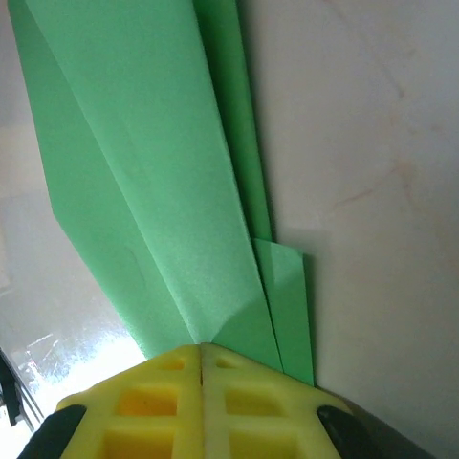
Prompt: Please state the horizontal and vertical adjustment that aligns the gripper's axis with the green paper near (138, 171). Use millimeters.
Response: left 16mm, up 43mm

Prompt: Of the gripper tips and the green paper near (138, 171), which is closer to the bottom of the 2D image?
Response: the gripper tips

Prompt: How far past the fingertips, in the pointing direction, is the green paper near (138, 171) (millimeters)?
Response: 20mm

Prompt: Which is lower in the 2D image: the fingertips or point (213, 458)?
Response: point (213, 458)

